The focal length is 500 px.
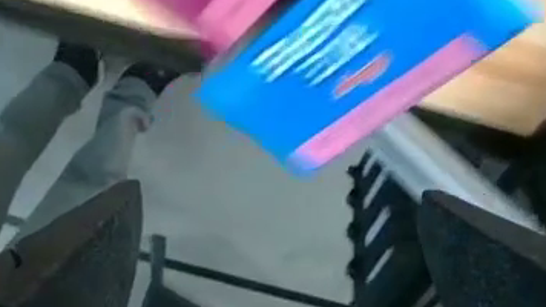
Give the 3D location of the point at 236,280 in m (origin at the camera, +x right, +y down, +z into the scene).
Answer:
(-0.139, 0.473, 1.889)

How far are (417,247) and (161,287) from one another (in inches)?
69.99

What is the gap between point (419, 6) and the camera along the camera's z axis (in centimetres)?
10.7

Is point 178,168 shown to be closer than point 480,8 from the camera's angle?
No

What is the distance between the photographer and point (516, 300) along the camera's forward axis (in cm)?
7.9

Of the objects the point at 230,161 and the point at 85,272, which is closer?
the point at 85,272

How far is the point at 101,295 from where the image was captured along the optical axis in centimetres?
8.3

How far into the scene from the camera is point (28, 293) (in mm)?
61

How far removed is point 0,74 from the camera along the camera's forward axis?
1339mm

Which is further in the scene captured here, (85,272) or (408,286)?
(408,286)

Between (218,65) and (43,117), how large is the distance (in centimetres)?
111.8

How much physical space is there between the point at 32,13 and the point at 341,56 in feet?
0.68

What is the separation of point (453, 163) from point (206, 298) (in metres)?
1.88

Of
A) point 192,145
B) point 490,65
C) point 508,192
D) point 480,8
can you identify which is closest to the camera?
point 480,8

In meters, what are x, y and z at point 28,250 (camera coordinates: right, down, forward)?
(-0.037, 0.015, 0.074)

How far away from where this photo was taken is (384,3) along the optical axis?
10.7 cm

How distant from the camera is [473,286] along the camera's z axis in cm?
8.9

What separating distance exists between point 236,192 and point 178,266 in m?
0.48

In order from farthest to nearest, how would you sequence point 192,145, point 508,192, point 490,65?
point 192,145 → point 508,192 → point 490,65

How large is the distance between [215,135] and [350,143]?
4.229 feet

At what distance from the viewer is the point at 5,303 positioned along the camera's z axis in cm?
5.9

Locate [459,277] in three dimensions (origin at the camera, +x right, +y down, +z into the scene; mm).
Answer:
(33, 22, 93)

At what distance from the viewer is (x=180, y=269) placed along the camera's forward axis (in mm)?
1865
